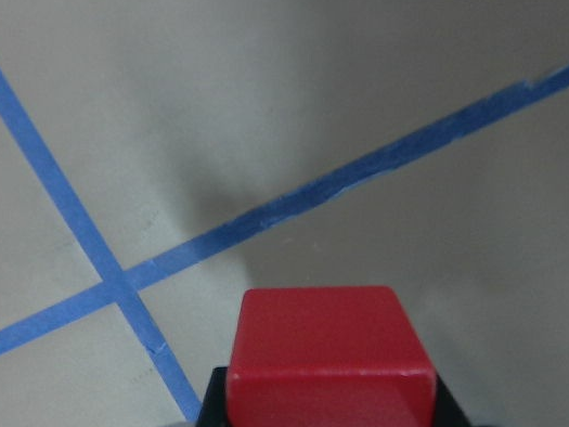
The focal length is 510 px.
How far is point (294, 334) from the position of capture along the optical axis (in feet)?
0.443

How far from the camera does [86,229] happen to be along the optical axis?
0.196m

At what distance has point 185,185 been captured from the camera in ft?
0.623

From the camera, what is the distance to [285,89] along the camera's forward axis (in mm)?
178

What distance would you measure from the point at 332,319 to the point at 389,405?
0.099 ft

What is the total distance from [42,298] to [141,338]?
1.69 inches

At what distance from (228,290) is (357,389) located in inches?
3.69

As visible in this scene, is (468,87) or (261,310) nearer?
(261,310)

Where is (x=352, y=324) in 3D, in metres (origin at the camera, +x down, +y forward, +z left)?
(0.031, 0.139, -0.019)

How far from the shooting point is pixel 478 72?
0.568 ft

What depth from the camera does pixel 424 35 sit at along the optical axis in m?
0.170

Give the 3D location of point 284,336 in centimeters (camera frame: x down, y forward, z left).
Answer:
(3.2, 13.4, 0.0)

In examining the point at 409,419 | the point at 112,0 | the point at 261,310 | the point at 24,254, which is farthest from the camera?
the point at 24,254

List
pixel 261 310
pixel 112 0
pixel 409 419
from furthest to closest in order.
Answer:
pixel 112 0, pixel 261 310, pixel 409 419

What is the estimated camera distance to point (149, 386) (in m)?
0.218

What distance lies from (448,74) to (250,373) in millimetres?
120

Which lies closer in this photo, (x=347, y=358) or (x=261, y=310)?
(x=347, y=358)

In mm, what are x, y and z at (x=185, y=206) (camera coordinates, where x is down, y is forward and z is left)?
(-3, 192, 37)

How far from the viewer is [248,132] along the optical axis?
18.3 centimetres

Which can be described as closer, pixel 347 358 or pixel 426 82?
pixel 347 358

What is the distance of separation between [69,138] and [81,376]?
10.3 centimetres

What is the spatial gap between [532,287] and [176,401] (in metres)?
0.154

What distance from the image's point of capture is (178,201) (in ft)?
0.629
